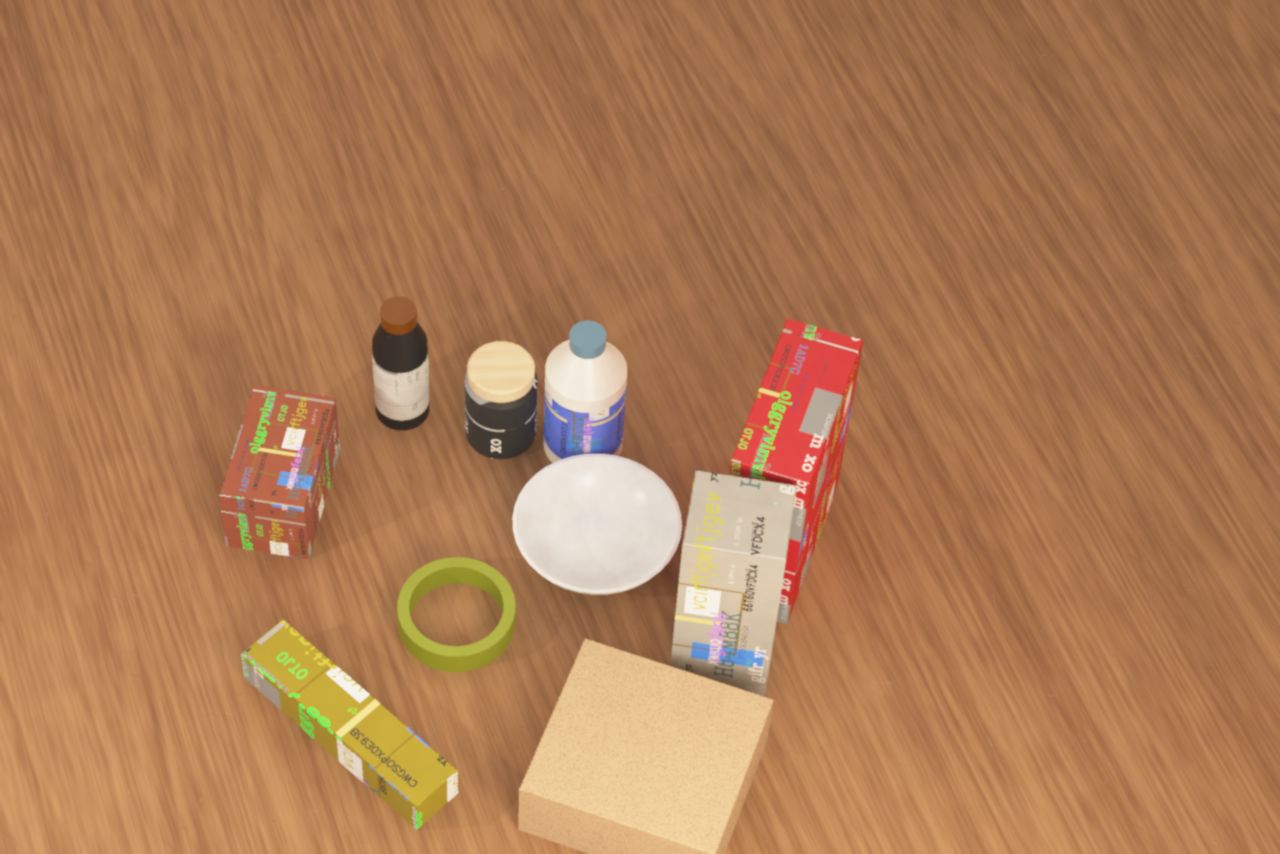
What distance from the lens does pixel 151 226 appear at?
2442mm

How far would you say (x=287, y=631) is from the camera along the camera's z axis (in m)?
2.149

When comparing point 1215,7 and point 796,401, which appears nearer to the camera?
point 796,401

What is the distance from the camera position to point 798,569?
2.171m

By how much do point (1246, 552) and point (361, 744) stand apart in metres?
0.761

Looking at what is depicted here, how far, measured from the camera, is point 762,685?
215.8 cm

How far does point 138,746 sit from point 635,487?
46.0cm

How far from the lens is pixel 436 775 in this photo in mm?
2078

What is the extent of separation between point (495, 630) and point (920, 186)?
24.99 inches

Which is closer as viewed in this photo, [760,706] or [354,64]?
[760,706]

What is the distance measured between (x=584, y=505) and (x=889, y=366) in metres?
0.311

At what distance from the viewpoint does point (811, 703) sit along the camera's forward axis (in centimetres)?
217.5

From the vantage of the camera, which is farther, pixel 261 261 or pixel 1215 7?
pixel 1215 7

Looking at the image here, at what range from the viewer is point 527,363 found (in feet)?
7.371

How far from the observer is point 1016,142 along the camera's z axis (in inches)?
100.40

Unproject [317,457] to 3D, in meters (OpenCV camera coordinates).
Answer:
(-0.262, 0.025, 2.206)

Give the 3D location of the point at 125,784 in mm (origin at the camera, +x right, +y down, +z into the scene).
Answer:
(-399, 277, 2104)
